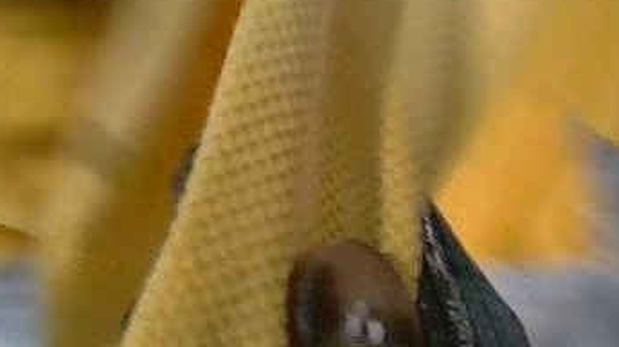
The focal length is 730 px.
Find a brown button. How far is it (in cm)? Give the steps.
Position in the image: (353, 320)
Edges: (290, 345), (417, 321)
Size in the image = √((417 − 290)² + (345 − 321)²) = 129 px
Actual size ≈ 1.1 cm
Distance = focal length × actual size ÷ size in the image = 730 × 1.1 ÷ 129 = 6.2 cm
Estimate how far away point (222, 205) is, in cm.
6.3
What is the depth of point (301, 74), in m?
0.066
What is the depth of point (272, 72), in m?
0.065
